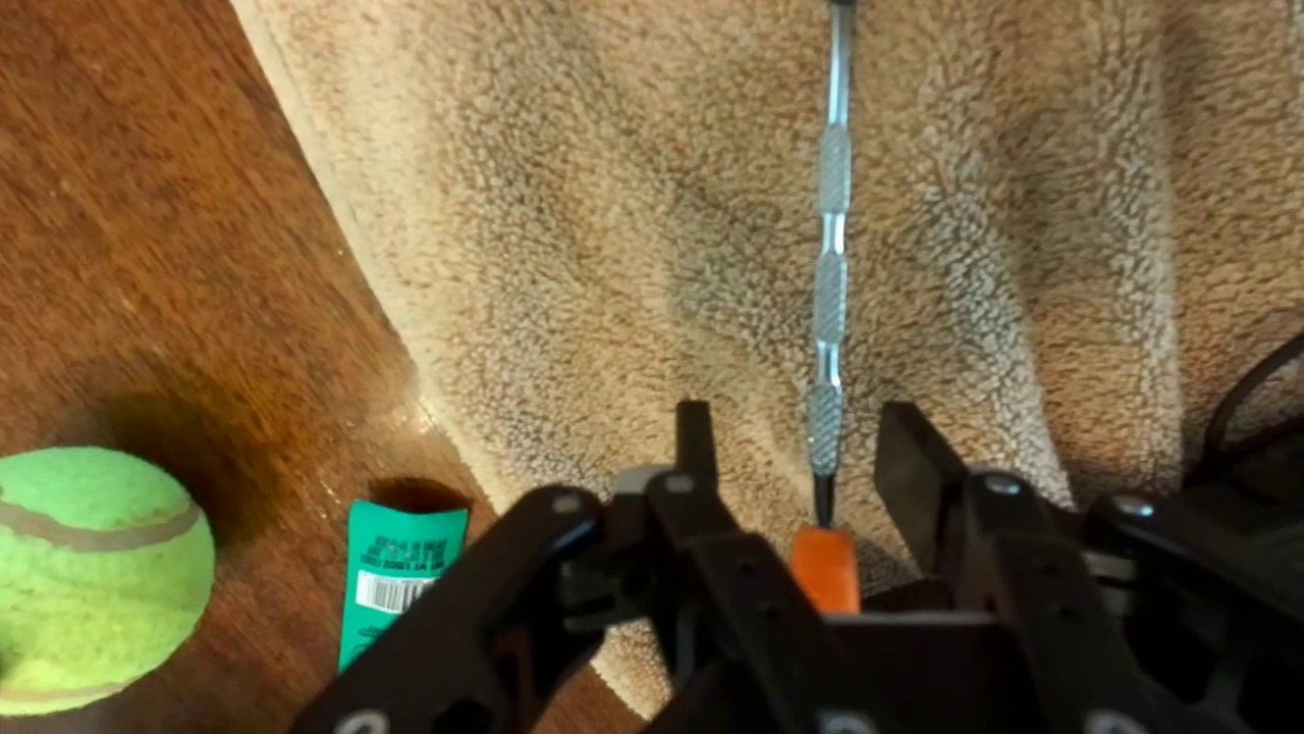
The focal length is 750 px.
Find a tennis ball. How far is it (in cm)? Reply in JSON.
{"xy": [106, 538], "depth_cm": 16.9}
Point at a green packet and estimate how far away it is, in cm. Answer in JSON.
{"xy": [404, 546], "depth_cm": 20.5}
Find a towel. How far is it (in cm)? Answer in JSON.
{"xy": [558, 144], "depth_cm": 17.0}
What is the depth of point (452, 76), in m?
0.165
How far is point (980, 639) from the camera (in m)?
0.092
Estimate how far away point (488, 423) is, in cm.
18.9
